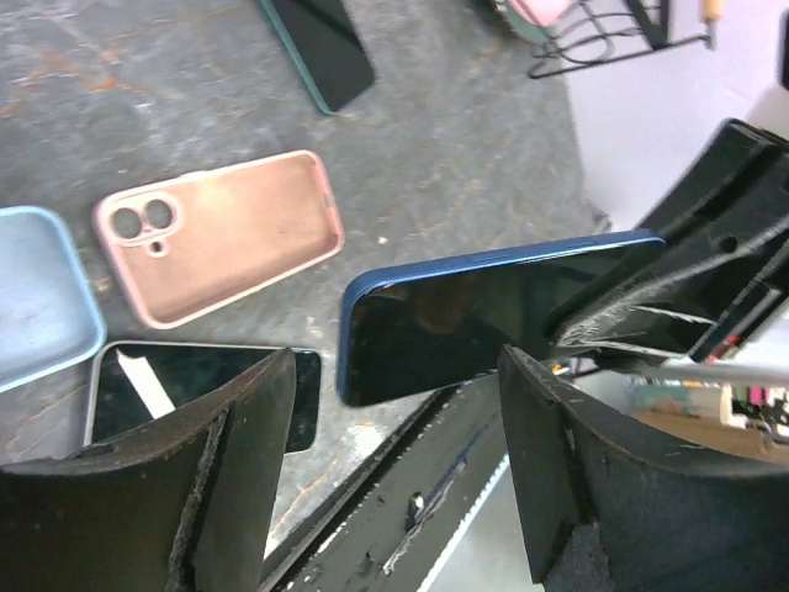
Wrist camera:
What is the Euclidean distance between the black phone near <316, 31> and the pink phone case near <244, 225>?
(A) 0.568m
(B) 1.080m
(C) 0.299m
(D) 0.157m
D
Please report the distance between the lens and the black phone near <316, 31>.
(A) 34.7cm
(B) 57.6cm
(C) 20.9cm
A
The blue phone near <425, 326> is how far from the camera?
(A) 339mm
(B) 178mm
B
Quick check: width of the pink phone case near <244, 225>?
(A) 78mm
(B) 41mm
A
